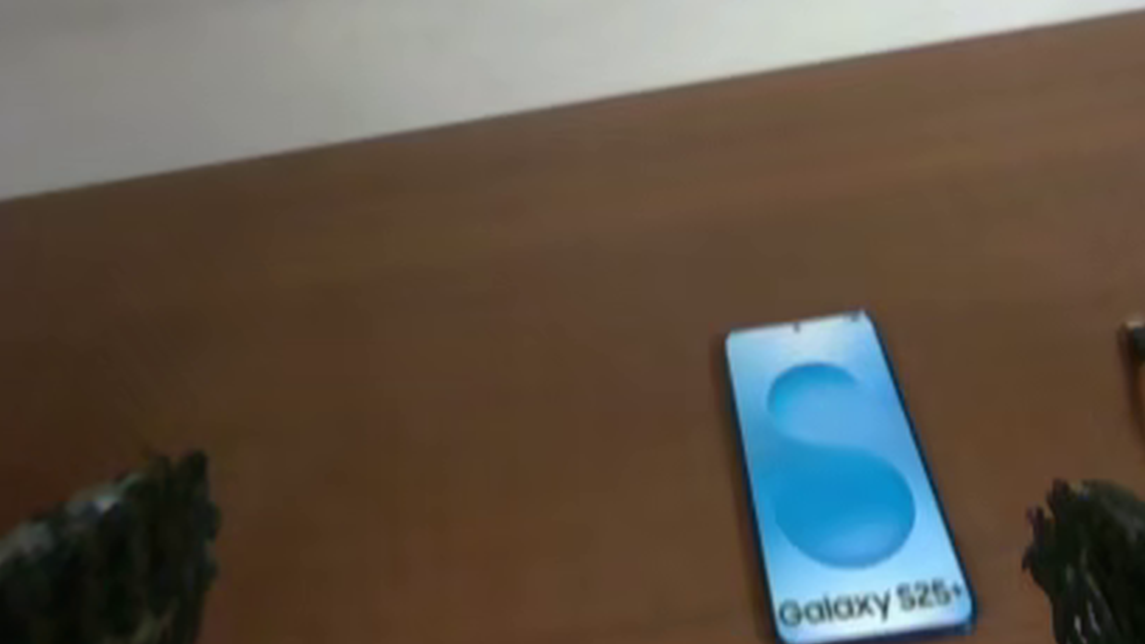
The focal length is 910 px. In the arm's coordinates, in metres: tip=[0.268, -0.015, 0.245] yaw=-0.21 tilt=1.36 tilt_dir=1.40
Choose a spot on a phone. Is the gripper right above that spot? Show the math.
Phone: at (860, 564)
Where the gripper would land: below the image
Gap right in the image ~ 0.049 m
Gap up in the image ~ 0.134 m
Image right, in the arm's axes = (cos(yaw), sin(yaw)) = (cos(-0.21), sin(-0.21)) = (0.978, -0.208)
Image up, in the arm's axes = (-sin(yaw), cos(yaw)) = (0.208, 0.978)
Move = gap right * image right + gap up * image up = 0.049 * (0.978, -0.208) + 0.134 * (0.208, 0.978) = (0.076, 0.121) m
New position = tip + move = (0.268, -0.015) + (0.076, 0.121) = (0.344, 0.106) m
Distance to move = sqrt(0.076**2 + 0.121**2) = 0.143 m
Lined up (within 0.02 m)? 0.143 >= 0.02, so no
